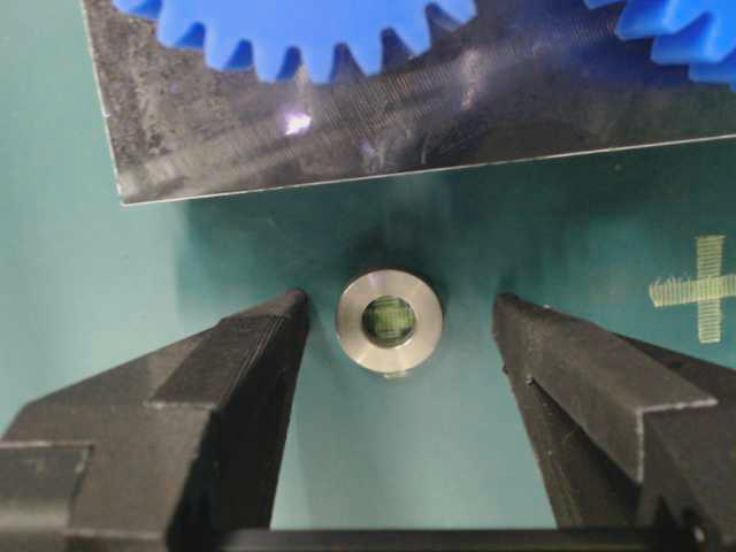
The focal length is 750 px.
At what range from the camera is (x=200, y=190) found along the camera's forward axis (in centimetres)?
13.8

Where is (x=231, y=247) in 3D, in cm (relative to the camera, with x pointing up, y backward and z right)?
(0.9, -16.5, -2.9)

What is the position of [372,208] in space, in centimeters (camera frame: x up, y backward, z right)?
(1.7, -16.2, 0.2)

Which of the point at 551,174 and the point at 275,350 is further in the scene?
the point at 551,174

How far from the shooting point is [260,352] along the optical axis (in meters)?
0.110

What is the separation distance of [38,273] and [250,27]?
0.101m

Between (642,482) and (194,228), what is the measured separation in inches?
4.27

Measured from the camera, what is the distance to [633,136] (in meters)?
0.134

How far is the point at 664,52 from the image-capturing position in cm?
10.1

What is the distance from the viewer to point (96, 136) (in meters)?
0.159

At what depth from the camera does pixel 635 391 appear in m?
0.095

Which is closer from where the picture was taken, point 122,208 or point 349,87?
point 349,87

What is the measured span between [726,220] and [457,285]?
60 mm

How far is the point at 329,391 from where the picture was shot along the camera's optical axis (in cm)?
17.5

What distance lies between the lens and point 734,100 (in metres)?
0.132

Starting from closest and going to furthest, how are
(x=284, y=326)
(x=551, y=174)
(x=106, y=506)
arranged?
(x=106, y=506)
(x=284, y=326)
(x=551, y=174)

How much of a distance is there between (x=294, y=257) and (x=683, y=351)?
0.091 m

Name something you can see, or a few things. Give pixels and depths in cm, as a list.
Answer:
- dark metal baseplate (345, 125): 13.4 cm
- small silver washer (390, 321): 16.8 cm
